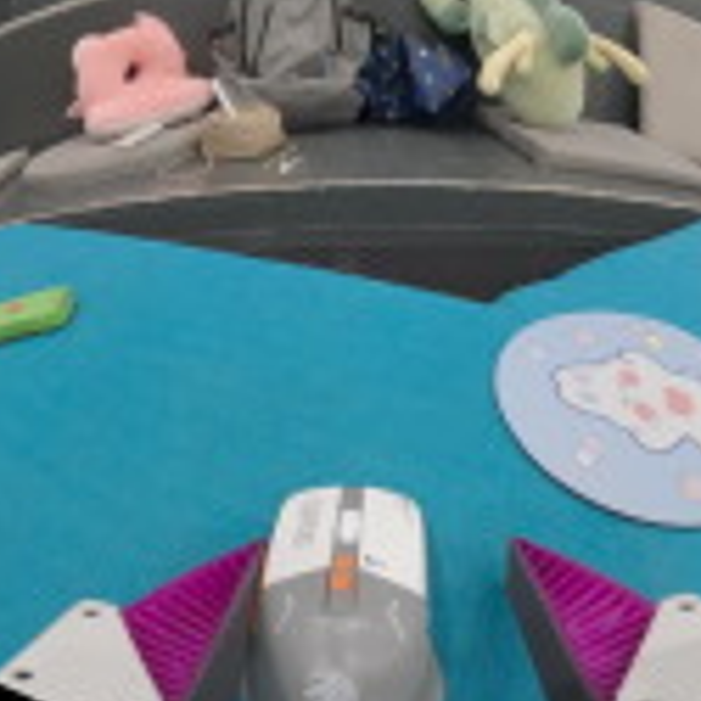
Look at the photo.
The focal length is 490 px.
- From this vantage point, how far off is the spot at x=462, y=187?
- Looks like 656 millimetres.
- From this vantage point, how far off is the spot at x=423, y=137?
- Looks like 926 millimetres.
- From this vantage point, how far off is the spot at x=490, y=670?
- Looks like 152 millimetres.
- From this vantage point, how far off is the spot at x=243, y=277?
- Looks like 415 millimetres.
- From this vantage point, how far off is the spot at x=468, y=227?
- Looks like 685 millimetres.
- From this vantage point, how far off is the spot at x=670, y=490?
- Looks like 211 millimetres.
